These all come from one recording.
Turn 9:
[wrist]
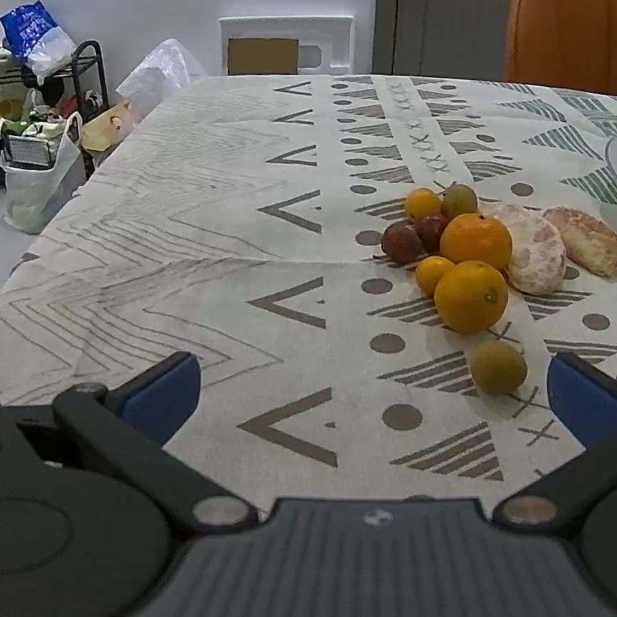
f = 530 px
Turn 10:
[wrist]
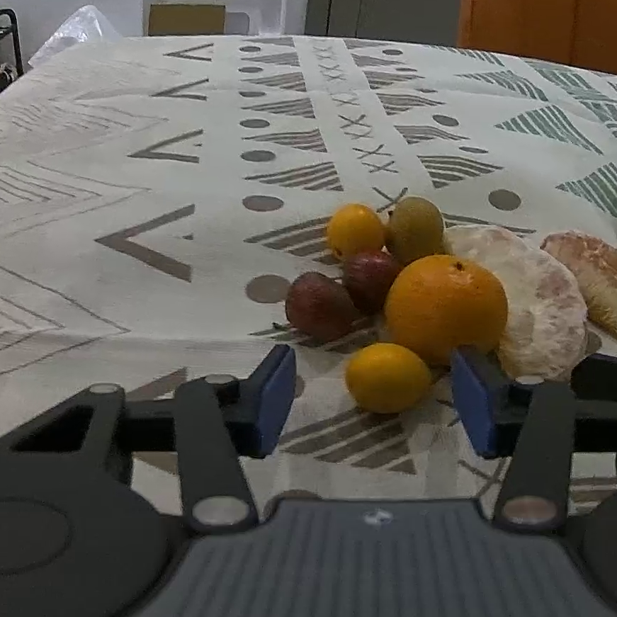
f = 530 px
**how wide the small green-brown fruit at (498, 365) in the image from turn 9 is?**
3cm

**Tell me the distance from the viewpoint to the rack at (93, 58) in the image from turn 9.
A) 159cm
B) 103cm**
A

